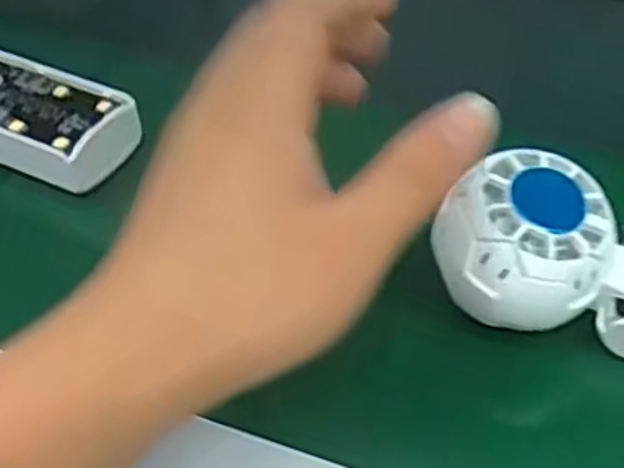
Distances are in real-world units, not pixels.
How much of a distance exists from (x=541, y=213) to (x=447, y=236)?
33mm

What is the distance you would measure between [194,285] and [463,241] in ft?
0.315

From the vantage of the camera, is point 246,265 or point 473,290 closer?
point 246,265

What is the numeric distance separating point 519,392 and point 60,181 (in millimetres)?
208

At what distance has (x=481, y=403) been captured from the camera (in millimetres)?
358

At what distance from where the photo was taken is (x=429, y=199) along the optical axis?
0.269 metres

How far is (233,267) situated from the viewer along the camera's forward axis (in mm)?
259

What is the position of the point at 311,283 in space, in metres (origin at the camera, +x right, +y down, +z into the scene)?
(0.000, 0.014, 0.260)

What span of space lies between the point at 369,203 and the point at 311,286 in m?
0.029

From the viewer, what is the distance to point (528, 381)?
0.354 metres

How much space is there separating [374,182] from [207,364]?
7.0 centimetres

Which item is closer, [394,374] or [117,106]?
[394,374]

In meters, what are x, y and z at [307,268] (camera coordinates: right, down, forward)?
(-0.001, 0.010, 0.260)

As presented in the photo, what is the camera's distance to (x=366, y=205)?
0.264 meters

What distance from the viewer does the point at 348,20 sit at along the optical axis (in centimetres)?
30.5

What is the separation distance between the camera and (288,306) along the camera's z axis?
259 mm

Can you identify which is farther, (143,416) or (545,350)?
(545,350)

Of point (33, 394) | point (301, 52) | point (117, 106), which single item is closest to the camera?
point (33, 394)

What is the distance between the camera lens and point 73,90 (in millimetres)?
421

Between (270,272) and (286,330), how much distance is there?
18mm

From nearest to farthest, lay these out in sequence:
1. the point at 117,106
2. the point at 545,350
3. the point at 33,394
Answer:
the point at 33,394, the point at 545,350, the point at 117,106

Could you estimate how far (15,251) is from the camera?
0.447 metres

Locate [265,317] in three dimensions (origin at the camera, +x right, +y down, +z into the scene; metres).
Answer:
(-0.012, 0.023, 0.258)
